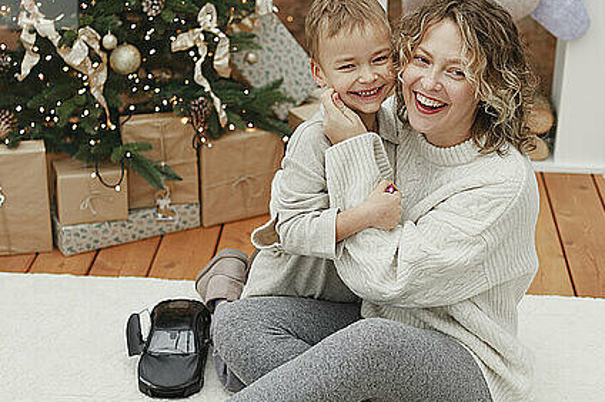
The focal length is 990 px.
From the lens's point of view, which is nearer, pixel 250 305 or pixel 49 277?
pixel 250 305

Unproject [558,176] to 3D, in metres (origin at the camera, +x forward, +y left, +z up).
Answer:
(3.28, -0.85, 0.08)

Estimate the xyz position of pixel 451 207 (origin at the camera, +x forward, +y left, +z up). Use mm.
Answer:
(1703, -256, -11)

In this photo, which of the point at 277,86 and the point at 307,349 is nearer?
the point at 307,349

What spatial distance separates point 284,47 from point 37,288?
3.27 feet

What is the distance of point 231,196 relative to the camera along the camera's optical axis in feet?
9.37

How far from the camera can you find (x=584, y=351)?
222 centimetres

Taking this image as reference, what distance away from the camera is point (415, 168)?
6.00 ft

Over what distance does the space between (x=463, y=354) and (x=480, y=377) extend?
0.06 metres

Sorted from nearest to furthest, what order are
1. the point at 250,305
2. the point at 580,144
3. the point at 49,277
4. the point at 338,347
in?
the point at 338,347
the point at 250,305
the point at 49,277
the point at 580,144

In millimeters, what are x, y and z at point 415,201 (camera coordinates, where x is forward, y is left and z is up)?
(1817, -208, -1)

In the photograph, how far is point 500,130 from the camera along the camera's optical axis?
5.68 ft

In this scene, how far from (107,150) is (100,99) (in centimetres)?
15

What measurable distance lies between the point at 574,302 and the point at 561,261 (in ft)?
0.90

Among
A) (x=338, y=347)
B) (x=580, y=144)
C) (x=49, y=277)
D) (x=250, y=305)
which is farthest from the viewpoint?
(x=580, y=144)

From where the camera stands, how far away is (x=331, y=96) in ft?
5.85

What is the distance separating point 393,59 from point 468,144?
20 centimetres

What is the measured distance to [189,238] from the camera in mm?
2789

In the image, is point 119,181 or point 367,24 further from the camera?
point 119,181

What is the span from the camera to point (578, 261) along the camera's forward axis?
2693 millimetres

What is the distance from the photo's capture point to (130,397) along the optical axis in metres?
2.01

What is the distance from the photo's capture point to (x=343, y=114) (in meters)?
1.75

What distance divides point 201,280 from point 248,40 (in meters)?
0.77
